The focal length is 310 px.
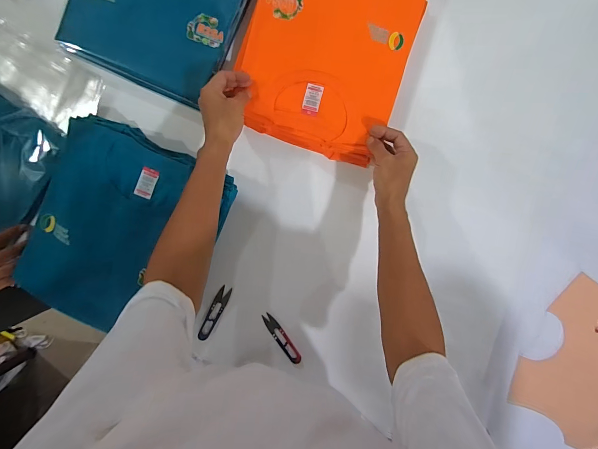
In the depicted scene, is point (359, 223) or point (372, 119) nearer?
point (372, 119)

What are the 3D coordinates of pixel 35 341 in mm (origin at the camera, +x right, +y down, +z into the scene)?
(-1308, 580, 1529)

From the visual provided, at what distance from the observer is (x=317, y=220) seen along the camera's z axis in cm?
61.1

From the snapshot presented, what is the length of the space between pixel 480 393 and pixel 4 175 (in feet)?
3.39

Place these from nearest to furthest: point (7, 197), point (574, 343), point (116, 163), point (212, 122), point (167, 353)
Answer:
point (167, 353) → point (212, 122) → point (116, 163) → point (7, 197) → point (574, 343)

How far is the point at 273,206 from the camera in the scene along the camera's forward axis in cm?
60.8

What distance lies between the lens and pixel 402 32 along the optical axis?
0.53 meters

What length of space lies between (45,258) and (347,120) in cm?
56.8

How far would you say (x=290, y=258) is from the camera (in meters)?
0.62

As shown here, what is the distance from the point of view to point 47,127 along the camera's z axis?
56.6cm

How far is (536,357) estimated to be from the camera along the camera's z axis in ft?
2.09

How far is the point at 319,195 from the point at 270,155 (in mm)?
124

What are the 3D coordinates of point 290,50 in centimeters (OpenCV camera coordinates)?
(-1.6, -31.1, 55.1)

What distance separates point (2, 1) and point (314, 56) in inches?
22.72

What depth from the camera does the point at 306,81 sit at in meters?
0.56

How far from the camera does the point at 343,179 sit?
1.964 feet

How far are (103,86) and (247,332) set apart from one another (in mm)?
545

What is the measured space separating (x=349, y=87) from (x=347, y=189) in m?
0.18

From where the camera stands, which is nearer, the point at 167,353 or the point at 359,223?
the point at 167,353

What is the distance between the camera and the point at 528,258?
25.59 inches

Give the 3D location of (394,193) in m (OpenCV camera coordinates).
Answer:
(0.153, -0.050, 0.491)

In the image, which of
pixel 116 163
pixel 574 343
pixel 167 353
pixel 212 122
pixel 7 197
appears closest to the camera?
pixel 167 353

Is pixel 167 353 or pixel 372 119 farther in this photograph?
pixel 372 119
